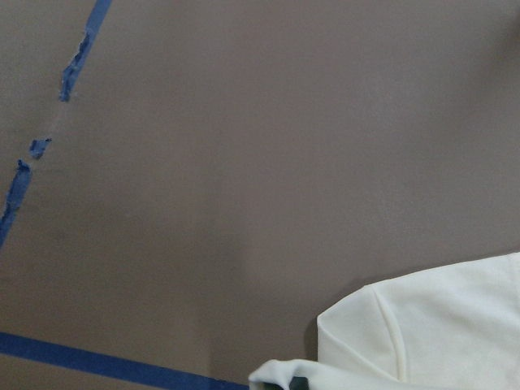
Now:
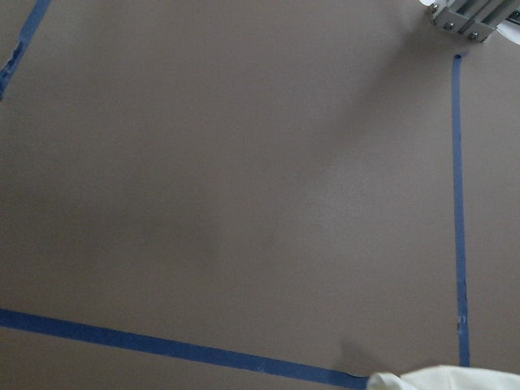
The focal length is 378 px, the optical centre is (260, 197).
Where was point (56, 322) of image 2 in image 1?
[135, 362]
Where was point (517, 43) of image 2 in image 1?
out of view
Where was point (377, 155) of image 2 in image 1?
[498, 156]
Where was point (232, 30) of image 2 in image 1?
[320, 11]
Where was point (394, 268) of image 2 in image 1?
out of view
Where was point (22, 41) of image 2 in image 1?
[89, 32]
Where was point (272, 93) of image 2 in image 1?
[369, 83]
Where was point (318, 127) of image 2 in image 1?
[425, 124]
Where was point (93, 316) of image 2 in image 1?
[177, 354]
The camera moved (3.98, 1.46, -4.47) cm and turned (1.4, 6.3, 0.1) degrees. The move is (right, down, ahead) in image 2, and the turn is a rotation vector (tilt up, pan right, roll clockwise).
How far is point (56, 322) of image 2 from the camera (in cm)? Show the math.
Same point in image 1: (135, 362)
Lens distortion: small
Without the rotation = (135, 362) rotated by (-1.4, -6.3, -0.1) degrees = (86, 381)
Disparity in y = 381 - 322 = 59 px
Pixels from centre = 381 - 197 = 184 px
Depth = (focal length * move down - pixels from centre * move ahead) / disparity = (378 * 1.46 - 184 * (-4.47)) / 59 = (551.88 - (-822.48)) / 59 = 1374.36 / 59 = 23.3 cm
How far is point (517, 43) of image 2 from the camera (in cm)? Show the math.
Same point in image 1: out of view, so can't triangulate
Estimated depth: about 45.8 cm
